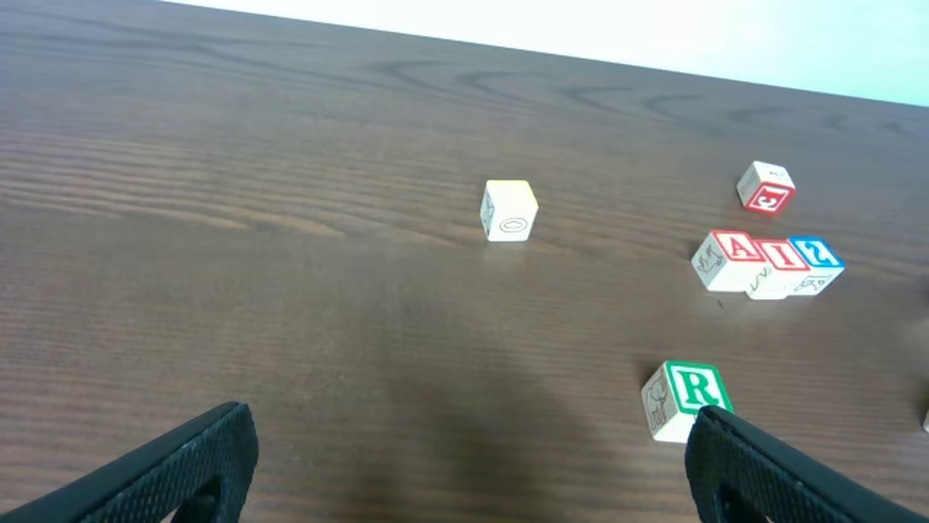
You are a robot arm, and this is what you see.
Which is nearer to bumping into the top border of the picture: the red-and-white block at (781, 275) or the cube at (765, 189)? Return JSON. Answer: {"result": "the cube"}
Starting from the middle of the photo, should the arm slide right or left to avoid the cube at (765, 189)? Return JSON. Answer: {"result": "left"}
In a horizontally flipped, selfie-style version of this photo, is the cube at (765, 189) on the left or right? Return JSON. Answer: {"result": "left"}
